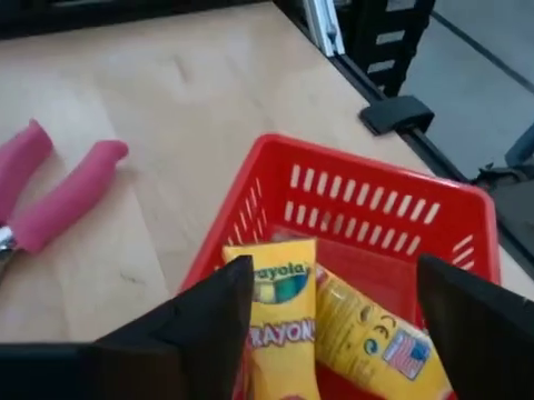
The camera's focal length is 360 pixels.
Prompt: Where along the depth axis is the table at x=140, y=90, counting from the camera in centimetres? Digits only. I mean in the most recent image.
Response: 27.3

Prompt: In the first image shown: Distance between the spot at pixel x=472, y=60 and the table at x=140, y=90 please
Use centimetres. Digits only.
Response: 167.0

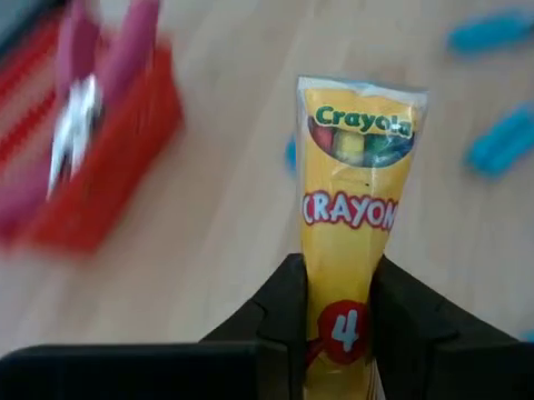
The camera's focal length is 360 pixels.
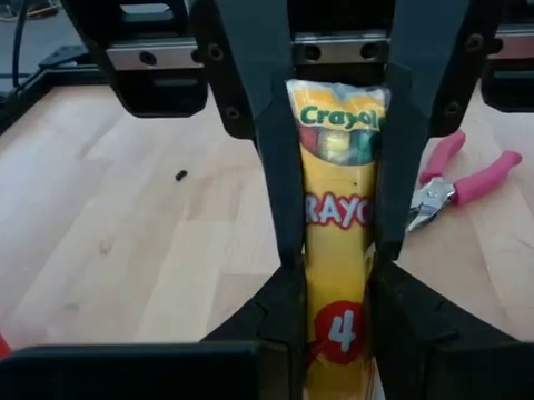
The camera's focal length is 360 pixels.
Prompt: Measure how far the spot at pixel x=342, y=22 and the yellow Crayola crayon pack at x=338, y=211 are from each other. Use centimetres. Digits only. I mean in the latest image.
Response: 7.0

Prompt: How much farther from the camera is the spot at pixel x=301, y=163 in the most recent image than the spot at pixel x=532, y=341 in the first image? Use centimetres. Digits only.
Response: 2.7

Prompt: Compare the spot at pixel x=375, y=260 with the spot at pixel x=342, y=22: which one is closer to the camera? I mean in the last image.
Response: spot at pixel x=375, y=260

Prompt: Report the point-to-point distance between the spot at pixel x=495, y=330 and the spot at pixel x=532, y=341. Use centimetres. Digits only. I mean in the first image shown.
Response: 1.0

